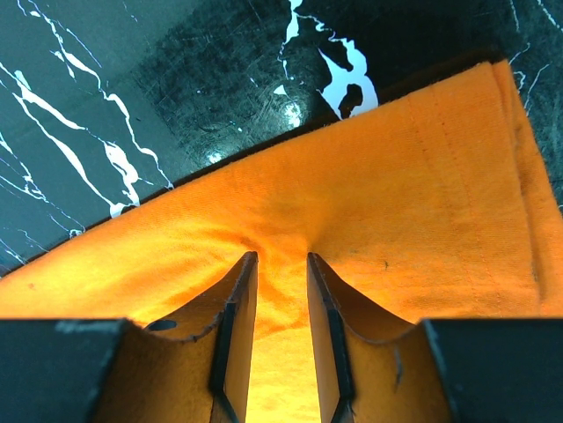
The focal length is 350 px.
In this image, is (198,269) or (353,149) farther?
(198,269)

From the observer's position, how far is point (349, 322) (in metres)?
0.077

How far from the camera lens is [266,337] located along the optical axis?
204 mm

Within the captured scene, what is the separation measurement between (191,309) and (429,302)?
11.1cm

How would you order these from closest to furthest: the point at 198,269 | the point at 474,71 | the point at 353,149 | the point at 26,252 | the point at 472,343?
the point at 472,343 < the point at 474,71 < the point at 353,149 < the point at 198,269 < the point at 26,252

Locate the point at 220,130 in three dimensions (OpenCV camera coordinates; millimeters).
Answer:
(-24, -32, 129)

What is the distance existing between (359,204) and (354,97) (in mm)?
39

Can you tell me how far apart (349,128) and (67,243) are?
18.3 centimetres

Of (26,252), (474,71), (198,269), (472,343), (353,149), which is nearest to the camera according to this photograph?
(472,343)

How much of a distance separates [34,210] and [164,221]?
96 mm

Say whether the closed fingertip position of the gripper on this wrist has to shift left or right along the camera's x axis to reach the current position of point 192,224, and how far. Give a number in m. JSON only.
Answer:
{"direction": "left", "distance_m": 0.041}

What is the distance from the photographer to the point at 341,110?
111mm

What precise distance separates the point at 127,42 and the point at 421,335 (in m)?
0.129

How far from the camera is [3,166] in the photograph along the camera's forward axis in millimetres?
182

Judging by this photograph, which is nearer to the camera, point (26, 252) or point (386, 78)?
point (386, 78)

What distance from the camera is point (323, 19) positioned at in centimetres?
9.7

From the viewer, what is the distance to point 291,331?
0.193 metres

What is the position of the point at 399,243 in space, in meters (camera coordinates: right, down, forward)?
(0.045, 0.011, 0.136)

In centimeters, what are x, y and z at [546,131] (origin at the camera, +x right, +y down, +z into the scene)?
(7.5, -2.4, 9.8)

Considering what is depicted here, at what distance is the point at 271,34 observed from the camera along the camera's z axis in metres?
0.103

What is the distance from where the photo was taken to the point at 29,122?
15.6 centimetres

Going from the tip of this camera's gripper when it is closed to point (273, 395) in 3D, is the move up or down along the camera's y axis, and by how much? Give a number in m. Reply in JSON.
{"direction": "down", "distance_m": 0.117}

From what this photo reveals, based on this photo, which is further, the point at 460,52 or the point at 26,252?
the point at 26,252

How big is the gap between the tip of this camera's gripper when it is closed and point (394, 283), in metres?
0.051

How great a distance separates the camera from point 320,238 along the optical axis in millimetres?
146

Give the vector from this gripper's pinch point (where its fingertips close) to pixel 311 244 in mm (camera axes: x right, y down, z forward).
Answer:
(13, -7, 1)

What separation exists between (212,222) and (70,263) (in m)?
0.117
